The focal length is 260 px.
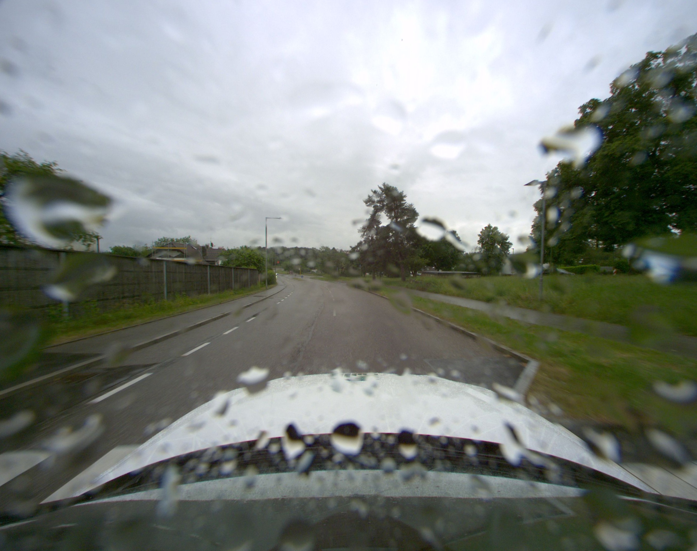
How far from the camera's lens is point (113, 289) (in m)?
9.64

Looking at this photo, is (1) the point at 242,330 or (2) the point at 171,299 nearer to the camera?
(1) the point at 242,330

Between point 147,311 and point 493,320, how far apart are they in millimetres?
12739

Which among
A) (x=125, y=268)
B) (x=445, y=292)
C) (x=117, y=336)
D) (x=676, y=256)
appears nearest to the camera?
(x=117, y=336)

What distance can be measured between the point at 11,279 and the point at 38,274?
60 cm

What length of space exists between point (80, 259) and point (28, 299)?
1.85 meters

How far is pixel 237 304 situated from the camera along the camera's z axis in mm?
14037

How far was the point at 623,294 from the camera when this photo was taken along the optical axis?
840 cm

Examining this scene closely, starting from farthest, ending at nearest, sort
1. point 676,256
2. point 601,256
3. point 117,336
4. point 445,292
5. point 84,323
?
point 601,256
point 676,256
point 445,292
point 84,323
point 117,336

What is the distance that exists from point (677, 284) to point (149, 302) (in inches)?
772

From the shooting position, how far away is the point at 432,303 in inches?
474

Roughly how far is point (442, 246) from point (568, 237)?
1003 inches

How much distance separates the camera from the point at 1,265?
628 centimetres

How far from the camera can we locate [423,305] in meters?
11.2

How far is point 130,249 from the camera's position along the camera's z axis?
135 feet

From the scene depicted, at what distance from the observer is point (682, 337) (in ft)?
19.4

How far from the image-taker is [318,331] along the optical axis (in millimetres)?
7280

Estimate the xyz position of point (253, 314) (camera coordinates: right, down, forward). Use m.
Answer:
(-4.38, 1.74, 11.45)

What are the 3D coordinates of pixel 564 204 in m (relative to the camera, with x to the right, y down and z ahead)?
(18.67, -6.07, 23.02)

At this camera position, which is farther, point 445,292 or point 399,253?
point 399,253

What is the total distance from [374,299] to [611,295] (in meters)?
10.5

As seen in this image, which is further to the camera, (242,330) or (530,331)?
(242,330)

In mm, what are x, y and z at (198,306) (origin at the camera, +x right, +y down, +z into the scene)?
(-7571, 1558, 12764)
